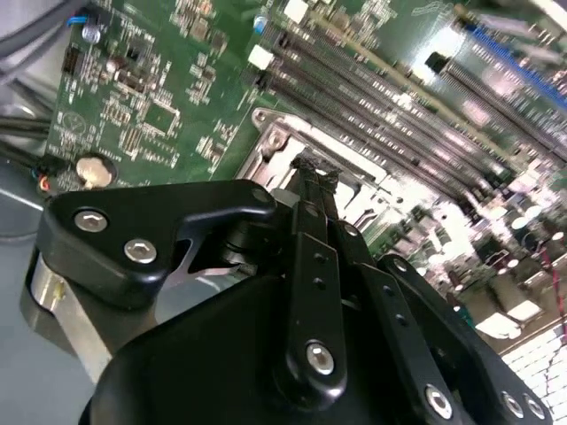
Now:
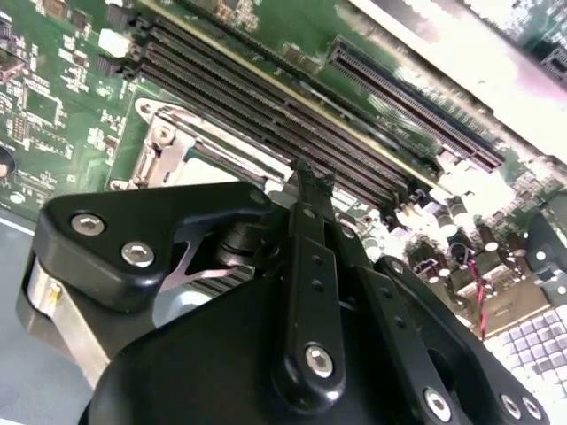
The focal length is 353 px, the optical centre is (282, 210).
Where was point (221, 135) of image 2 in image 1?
[326, 140]
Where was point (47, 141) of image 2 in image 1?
[155, 150]
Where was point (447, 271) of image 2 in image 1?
[516, 261]
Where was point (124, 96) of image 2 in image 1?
[241, 106]
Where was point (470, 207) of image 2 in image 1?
[540, 201]
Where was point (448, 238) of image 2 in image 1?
[515, 231]
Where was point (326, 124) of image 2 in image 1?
[423, 129]
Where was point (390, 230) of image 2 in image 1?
[474, 223]
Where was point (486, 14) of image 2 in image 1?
out of view
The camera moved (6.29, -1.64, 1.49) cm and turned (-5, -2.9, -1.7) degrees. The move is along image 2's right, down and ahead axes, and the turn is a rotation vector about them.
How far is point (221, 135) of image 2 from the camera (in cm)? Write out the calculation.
Same point in image 1: (326, 140)
Lens distortion: small
Without the rotation = (326, 140) rotated by (5, 2.9, 1.7) degrees = (348, 108)
Disparity in x = 348 − 221 = 127 px
Pixels from centre = 348 − 282 = 66 px
Depth = (focal length × move right − pixels from centre × move ahead) ÷ disparity = (353 × 6.29 − 66 × 1.49) ÷ 127 = (2220.37 − 98.34) ÷ 127 = 2122.03 ÷ 127 = 16.7 cm
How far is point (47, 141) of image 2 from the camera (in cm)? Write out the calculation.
Same point in image 1: (155, 150)
Lens distortion: small
Without the rotation = (155, 150) rotated by (5, 2.9, 1.7) degrees = (175, 116)
Disparity in x = 175 − 47 = 128 px
Pixels from centre = 175 − 282 = -107 px
Depth = (focal length × move right − pixels from centre × move ahead) ÷ disparity = (353 × 6.29 − (-107) × 1.49) ÷ 128 = (2220.37 − (-159.43)) ÷ 128 = 2379.8 ÷ 128 = 18.6 cm
